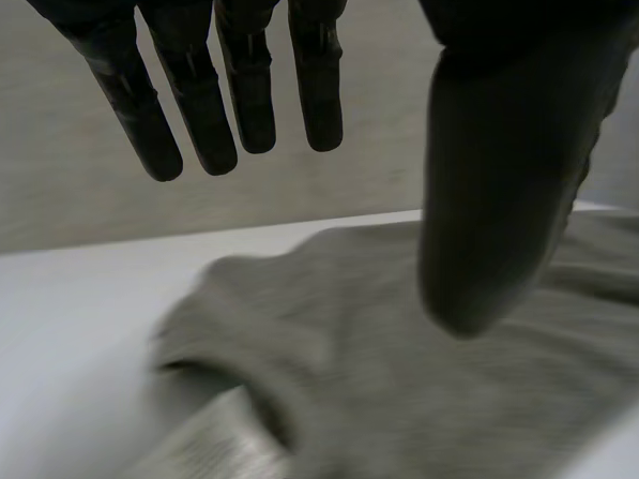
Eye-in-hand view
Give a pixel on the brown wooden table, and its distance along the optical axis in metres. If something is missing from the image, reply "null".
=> null
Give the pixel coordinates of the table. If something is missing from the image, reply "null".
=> (63, 328)
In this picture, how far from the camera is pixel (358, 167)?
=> I'd say 0.766 meters.
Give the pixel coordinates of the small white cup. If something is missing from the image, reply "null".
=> null
